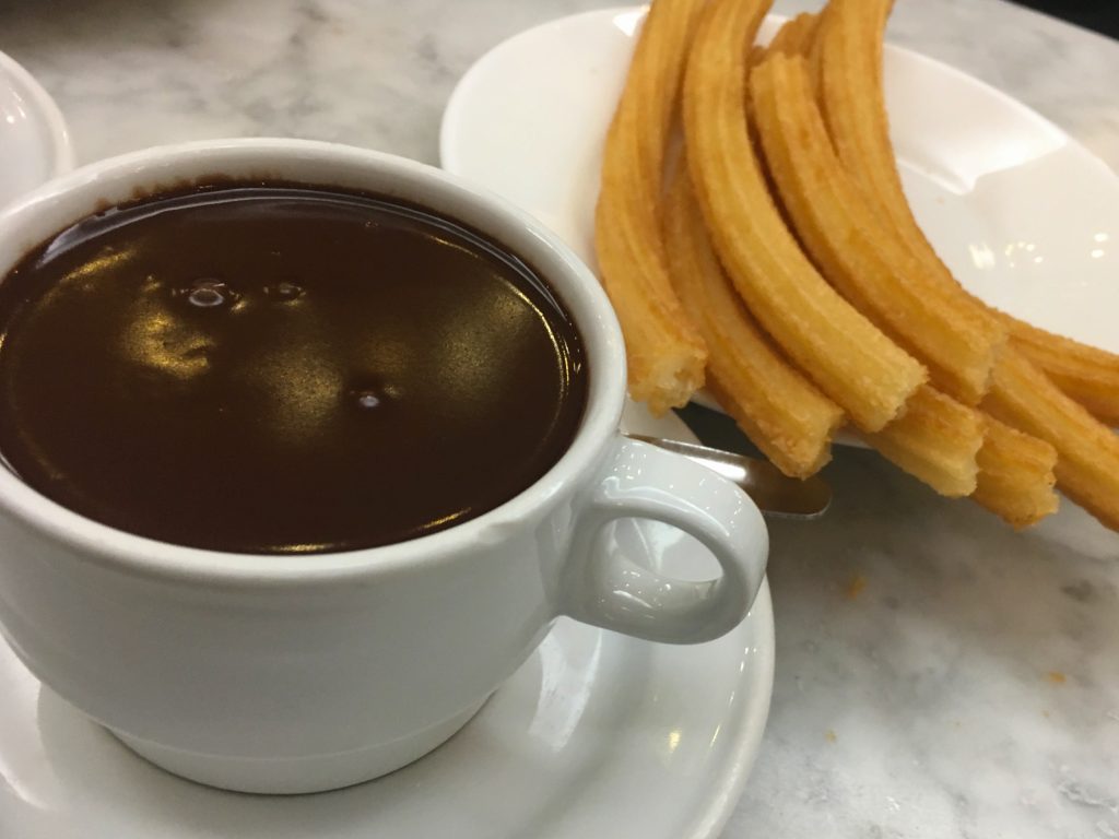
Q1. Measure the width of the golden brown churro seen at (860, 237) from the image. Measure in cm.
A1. 1.6 cm

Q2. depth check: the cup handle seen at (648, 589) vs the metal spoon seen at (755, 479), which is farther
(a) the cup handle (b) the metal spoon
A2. (b)

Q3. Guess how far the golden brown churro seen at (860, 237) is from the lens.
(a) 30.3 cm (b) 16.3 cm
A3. (a)

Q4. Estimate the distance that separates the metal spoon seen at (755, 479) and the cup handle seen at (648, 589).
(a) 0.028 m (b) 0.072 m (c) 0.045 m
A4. (b)

